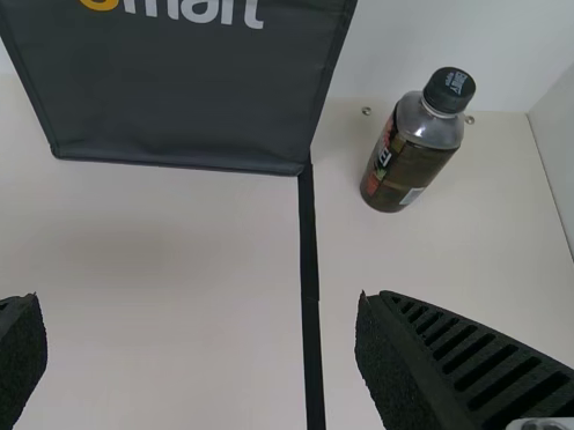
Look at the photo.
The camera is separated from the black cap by 395 millimetres.
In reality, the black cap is 38 millimetres wide.
